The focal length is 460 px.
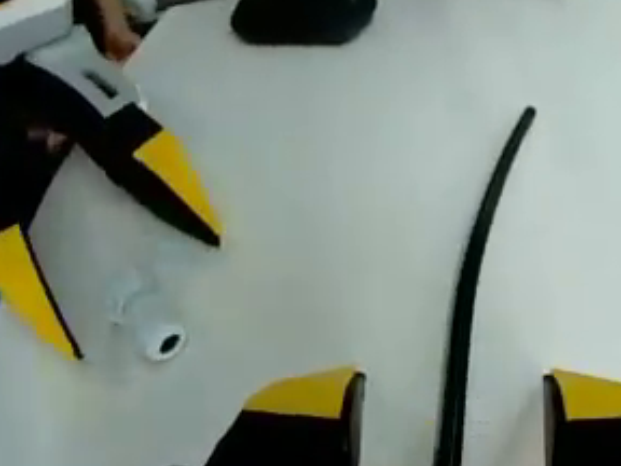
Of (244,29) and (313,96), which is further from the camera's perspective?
(244,29)

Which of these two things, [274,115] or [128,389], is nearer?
[128,389]

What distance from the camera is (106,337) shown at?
0.159m

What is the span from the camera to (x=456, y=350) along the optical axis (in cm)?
13.3

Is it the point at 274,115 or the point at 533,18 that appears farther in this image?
the point at 533,18

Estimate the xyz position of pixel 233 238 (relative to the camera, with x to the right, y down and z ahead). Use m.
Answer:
(-0.031, 0.003, 0.181)

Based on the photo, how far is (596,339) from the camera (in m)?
0.128

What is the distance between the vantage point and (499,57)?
0.242 metres

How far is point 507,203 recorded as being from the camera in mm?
171

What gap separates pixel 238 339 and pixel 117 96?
0.110 m

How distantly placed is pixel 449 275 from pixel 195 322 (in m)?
0.092

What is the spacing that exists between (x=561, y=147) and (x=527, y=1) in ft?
0.611

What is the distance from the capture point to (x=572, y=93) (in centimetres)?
21.1

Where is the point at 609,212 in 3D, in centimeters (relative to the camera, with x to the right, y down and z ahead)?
(12.0, -0.5, 15.8)

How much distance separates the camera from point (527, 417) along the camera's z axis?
0.388ft

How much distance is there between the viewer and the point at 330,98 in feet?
0.762

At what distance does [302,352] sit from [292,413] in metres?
0.052

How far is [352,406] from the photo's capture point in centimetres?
9.7

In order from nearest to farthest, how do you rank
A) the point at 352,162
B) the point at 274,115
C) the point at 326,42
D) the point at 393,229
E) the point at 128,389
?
1. the point at 128,389
2. the point at 393,229
3. the point at 352,162
4. the point at 274,115
5. the point at 326,42

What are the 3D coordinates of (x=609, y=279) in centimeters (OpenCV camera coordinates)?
(10.6, 2.1, 14.0)

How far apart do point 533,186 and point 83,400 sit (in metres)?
0.197

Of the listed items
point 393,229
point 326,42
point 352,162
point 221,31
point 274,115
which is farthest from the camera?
point 221,31

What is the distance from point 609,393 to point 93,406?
0.155 meters
